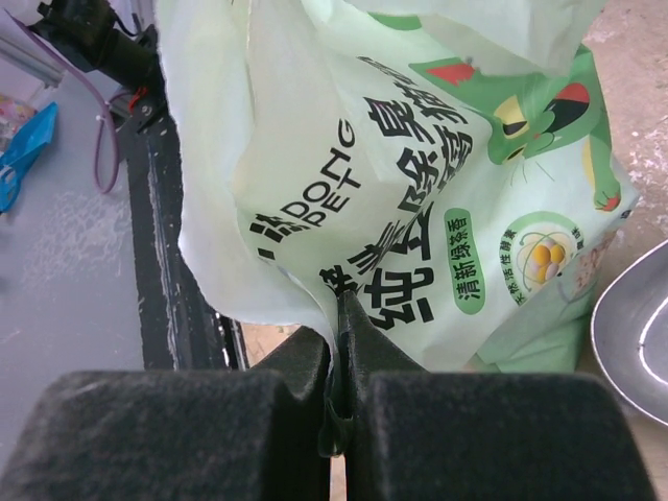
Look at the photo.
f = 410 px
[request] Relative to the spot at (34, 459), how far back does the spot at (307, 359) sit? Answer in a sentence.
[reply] The spot at (307, 359) is farther from the camera than the spot at (34, 459) by 2.2 in.
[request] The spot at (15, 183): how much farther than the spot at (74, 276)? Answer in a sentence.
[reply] The spot at (15, 183) is more remote from the camera than the spot at (74, 276) by 8.1 in.
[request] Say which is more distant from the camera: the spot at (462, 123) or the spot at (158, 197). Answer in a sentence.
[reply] Of the spot at (462, 123) and the spot at (158, 197), the one with the larger depth is the spot at (158, 197).
